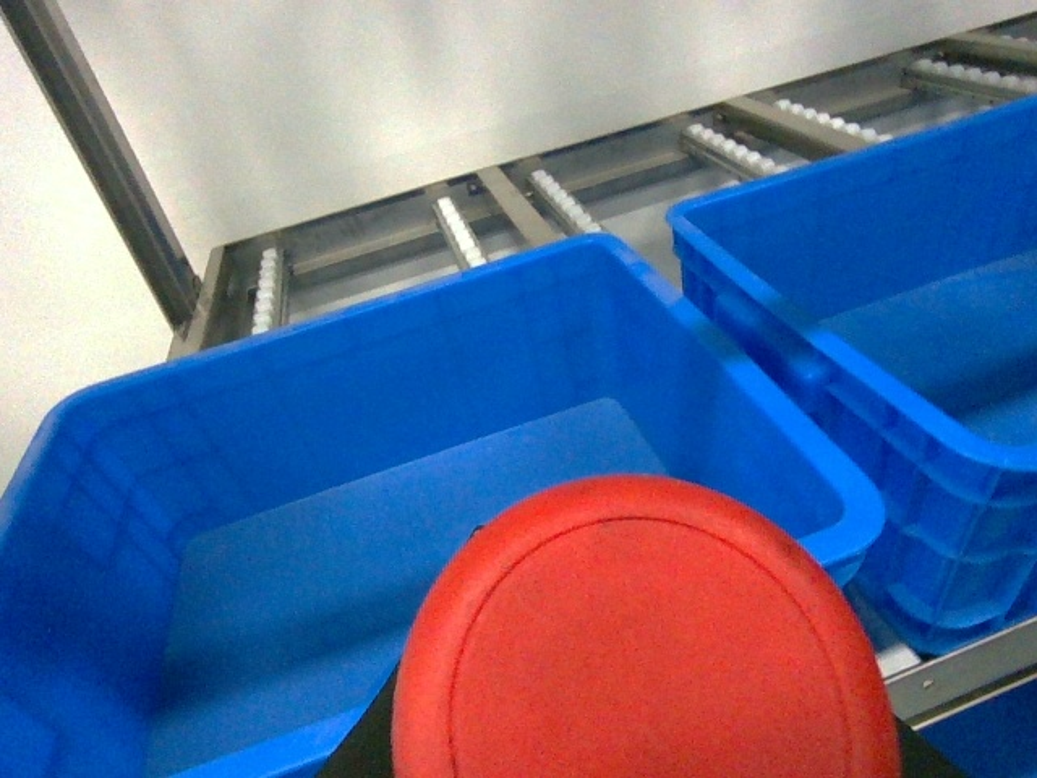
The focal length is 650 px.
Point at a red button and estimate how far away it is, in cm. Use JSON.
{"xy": [640, 641], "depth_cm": 6.8}
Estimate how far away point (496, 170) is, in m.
1.057
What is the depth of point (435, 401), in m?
0.526
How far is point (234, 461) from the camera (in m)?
0.505
